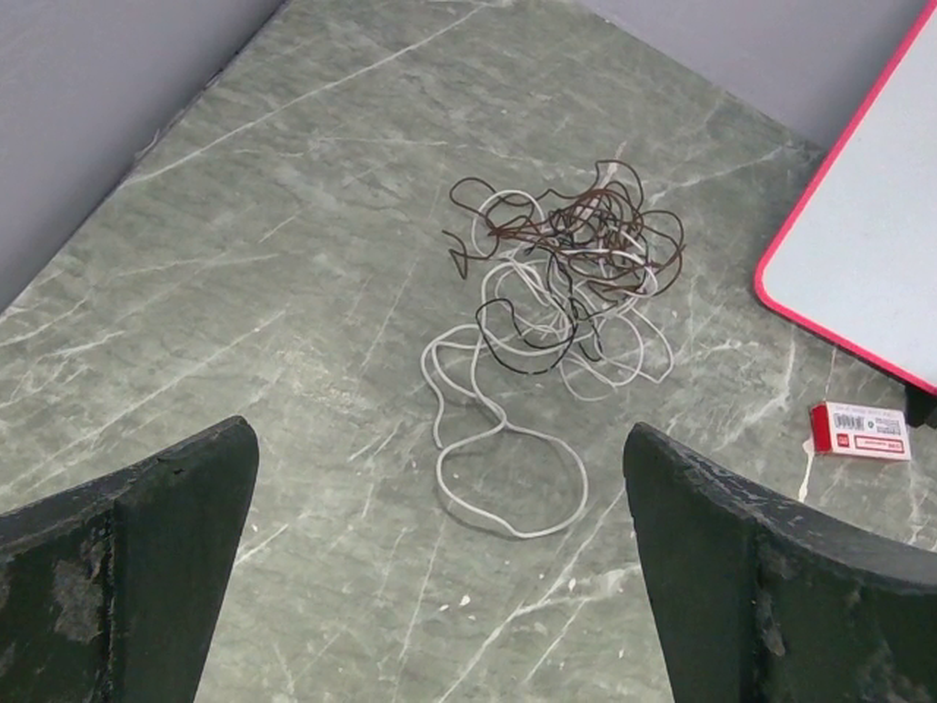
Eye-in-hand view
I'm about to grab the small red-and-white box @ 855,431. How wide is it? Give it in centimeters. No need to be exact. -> 4 cm.
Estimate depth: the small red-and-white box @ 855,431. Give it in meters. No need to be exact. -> 0.45 m.
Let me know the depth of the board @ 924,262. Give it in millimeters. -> 452 mm.
